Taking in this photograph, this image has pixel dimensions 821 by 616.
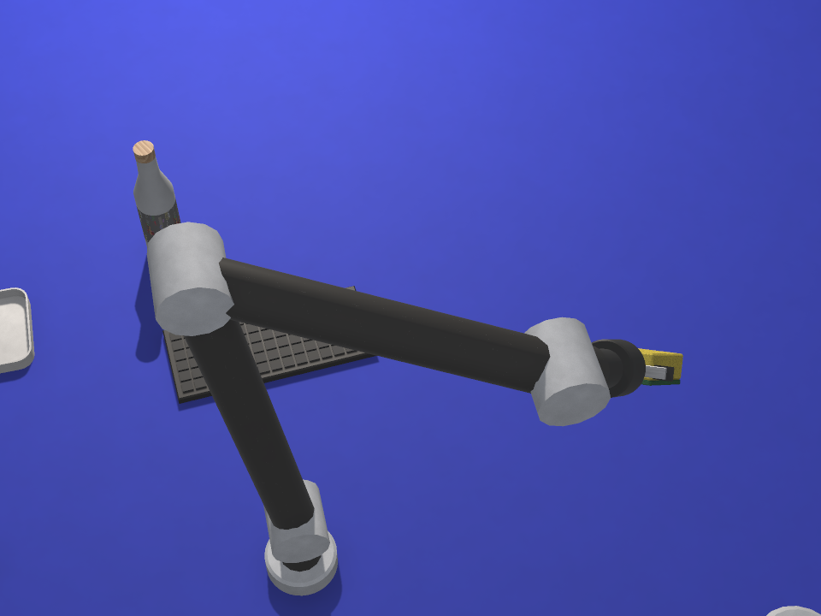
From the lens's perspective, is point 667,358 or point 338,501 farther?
point 338,501

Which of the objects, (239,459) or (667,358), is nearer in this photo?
(667,358)

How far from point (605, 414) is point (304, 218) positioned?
588mm

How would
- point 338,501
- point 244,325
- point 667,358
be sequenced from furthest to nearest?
point 244,325 → point 338,501 → point 667,358

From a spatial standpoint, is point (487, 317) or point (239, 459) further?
point (487, 317)

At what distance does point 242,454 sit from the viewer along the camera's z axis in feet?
4.815

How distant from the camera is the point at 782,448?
6.109 ft

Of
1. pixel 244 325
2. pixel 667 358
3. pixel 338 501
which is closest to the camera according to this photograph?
pixel 667 358

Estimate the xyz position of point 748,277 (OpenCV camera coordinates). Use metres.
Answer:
(0.532, -0.048, 2.046)

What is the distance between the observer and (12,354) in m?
1.953

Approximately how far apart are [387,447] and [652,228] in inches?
23.21

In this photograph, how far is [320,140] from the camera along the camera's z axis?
2220 mm

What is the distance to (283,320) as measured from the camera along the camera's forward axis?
1.218m

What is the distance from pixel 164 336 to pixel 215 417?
0.161 metres

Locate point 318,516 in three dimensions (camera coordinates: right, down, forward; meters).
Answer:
(-0.116, 0.262, 1.635)

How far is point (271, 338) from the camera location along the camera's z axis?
195.6cm

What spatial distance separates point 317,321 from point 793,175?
1.222 meters

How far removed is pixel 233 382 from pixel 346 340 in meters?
0.163

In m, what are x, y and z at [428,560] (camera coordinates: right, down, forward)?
(0.025, 0.341, 1.758)

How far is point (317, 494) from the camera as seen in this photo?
5.452 feet

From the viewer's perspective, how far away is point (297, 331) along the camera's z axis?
1.227m

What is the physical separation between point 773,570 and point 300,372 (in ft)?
2.371

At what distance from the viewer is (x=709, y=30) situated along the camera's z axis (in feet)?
7.832
